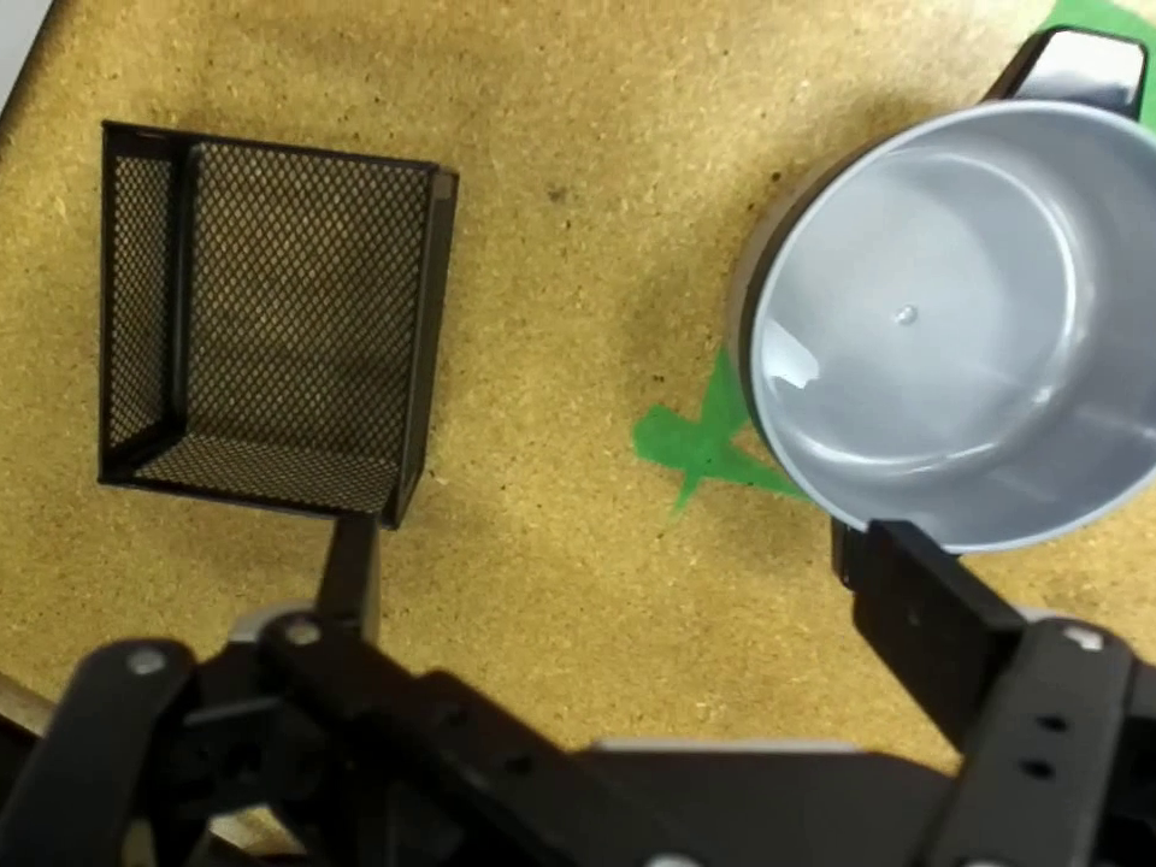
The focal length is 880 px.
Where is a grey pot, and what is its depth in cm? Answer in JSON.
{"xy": [975, 360], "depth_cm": 29.7}
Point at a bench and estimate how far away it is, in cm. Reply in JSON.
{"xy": [556, 289], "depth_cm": 30.8}
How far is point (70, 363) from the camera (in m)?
0.334
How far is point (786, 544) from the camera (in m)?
0.323
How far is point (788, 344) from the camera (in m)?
0.302
